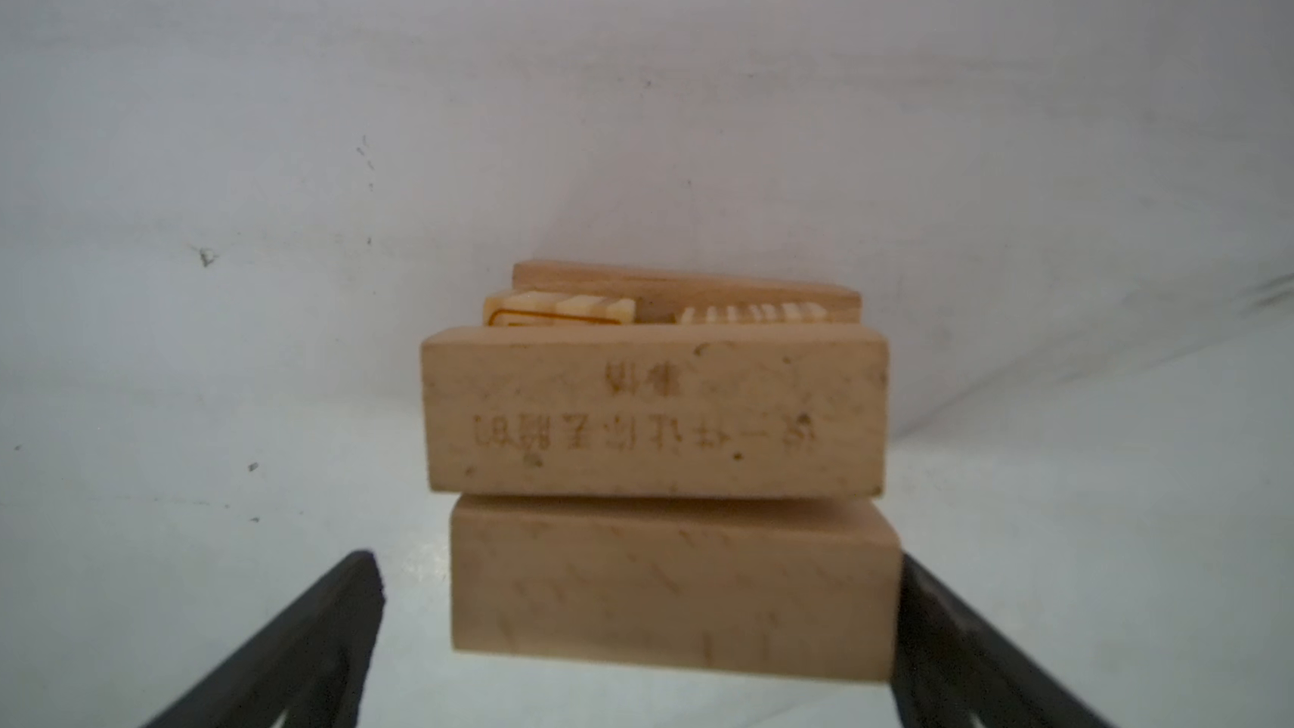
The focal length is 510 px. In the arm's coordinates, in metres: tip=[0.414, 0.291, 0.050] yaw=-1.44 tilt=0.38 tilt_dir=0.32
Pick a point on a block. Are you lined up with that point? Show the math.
Block: at (759, 587)
Spot straight below the gripper: (619, 582)
Gap right in the picture ≈ 0.024 m
Gap up in the picture ≈ 0.006 m
Picture right, in the arm's axes = (cos(yaw), sin(yaw)) = (cos(-1.44), sin(-1.44)) = (0.130, -0.991)
Picture up, in the arm's axes = (-sin(yaw), cos(yaw)) = (0.991, 0.130)
Move = gap right × picture right + gap up × picture up = 0.024 × (0.130, -0.991) + 0.006 × (0.991, 0.130) = (0.009, -0.023) m
New position = tip + move = (0.414, 0.291) + (0.009, -0.023) = (0.423, 0.268) m
Length of the move = √(0.009² + (-0.023)²) = 0.025 m
Lined up (within 0.02 m)? 0.025 ≥ 0.02, so no
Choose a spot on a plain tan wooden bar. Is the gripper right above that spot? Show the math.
Plain tan wooden bar: at (664, 291)
Spot straight below the gripper: (619, 582)
Gap right in the picture ≈ 0.009 m
Gap up in the picture ≈ 0.049 m
Picture right, in the arm's axes = (cos(yaw), sin(yaw)) = (cos(-1.44), sin(-1.44)) = (0.130, -0.991)
Picture up, in the arm's axes = (-sin(yaw), cos(yaw)) = (0.991, 0.130)
Move = gap right × picture right + gap up × picture up = 0.009 × (0.130, -0.991) + 0.049 × (0.991, 0.130) = (0.050, -0.003) m
New position = tip + move = (0.414, 0.291) + (0.050, -0.003) = (0.464, 0.288) m
Length of the move = √(0.050² + (-0.003)²) = 0.050 m
Lined up (within 0.02 m)? 0.050 ≥ 0.02, so no
